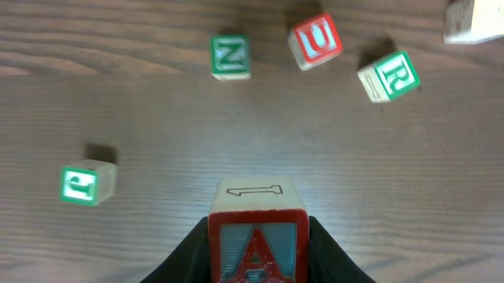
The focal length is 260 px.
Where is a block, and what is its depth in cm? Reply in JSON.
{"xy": [257, 217], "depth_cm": 7.4}
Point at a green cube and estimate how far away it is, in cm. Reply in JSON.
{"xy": [230, 52], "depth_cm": 19.5}
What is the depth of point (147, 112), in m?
0.231
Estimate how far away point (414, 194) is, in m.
0.240
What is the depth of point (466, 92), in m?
0.228
